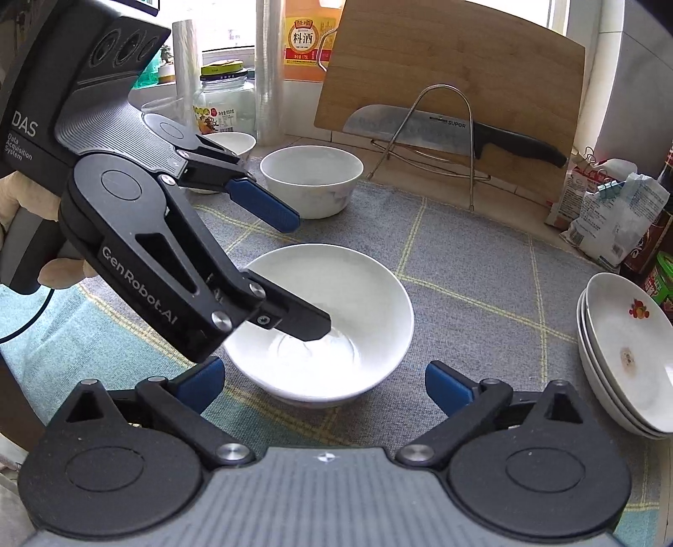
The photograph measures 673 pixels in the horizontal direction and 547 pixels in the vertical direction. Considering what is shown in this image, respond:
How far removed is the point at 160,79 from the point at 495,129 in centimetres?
73.1

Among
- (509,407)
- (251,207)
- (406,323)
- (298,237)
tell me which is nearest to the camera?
(509,407)

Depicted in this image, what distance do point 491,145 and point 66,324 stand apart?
49.6 cm

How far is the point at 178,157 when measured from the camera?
13.7cm

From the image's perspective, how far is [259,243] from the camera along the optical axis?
0.961 ft

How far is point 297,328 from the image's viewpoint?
0.14 meters

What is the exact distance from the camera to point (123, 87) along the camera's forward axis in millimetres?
112

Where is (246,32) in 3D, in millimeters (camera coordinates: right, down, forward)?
(-185, -600, 529)

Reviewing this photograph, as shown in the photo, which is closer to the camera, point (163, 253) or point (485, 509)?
point (485, 509)

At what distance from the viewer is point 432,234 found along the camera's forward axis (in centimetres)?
31.9

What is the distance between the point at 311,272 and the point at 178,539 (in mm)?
166

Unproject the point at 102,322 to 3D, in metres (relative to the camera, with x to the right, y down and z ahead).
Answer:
(-0.188, 0.028, 0.214)

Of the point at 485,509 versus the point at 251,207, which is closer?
the point at 485,509

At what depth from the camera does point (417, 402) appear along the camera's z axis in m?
0.19

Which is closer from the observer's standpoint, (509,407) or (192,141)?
(509,407)

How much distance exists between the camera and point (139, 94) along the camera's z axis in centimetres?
57.0

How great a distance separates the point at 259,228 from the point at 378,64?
277 mm

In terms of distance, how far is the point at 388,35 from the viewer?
0.31 m

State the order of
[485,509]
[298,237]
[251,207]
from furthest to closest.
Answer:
1. [298,237]
2. [251,207]
3. [485,509]

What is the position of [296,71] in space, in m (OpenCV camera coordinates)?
(-0.049, -0.372, 0.438)

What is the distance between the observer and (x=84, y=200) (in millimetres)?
72

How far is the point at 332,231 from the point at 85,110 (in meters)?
0.25

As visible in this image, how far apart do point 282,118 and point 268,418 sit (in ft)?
1.53
